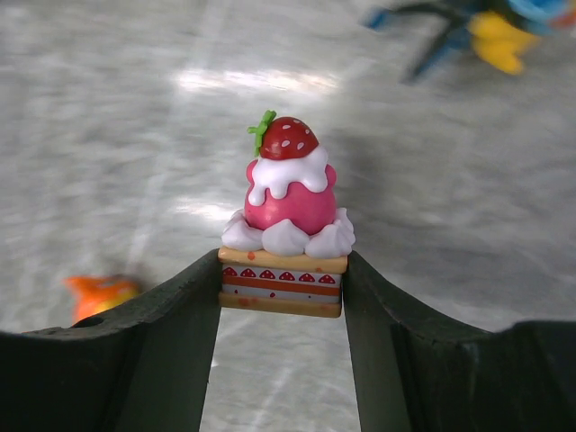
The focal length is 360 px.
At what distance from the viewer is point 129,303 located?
8.9cm

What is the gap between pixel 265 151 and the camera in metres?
0.13

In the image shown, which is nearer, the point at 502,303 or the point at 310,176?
the point at 310,176

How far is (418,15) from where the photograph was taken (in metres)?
0.15

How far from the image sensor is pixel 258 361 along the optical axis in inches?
8.83

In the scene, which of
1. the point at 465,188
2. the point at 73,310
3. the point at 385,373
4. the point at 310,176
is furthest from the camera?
the point at 73,310

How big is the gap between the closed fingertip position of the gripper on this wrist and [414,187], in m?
0.07

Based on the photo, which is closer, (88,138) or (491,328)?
(491,328)

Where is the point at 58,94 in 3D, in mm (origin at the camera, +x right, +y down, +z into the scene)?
(-153, -78, 226)

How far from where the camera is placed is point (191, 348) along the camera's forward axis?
0.10 m

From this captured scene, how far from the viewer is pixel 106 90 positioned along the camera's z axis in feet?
0.70

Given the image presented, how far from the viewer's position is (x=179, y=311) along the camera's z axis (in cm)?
9.2

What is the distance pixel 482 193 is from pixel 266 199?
0.10 meters

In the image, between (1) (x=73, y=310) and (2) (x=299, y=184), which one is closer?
(2) (x=299, y=184)

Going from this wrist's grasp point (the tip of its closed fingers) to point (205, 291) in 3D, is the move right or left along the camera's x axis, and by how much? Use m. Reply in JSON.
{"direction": "left", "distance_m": 0.024}

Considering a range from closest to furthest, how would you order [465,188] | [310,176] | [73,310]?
[310,176]
[465,188]
[73,310]

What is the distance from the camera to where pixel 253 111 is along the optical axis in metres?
0.19

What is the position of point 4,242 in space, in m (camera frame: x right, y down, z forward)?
(-0.230, 0.022, 0.276)

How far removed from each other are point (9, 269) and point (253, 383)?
8.67 inches

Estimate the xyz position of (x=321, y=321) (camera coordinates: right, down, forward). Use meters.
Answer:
(0.016, 0.062, 0.204)

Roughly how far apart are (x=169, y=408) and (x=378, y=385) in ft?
0.17

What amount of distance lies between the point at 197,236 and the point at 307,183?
114mm

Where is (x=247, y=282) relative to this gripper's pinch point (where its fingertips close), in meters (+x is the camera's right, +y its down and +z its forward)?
(-0.012, 0.007, -0.018)

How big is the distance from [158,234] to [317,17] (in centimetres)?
15.6

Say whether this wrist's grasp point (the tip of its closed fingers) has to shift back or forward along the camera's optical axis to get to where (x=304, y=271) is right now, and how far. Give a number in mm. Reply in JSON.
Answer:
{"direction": "back", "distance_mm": 21}

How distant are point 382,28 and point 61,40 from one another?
0.636 feet

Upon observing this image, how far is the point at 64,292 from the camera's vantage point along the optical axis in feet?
0.88
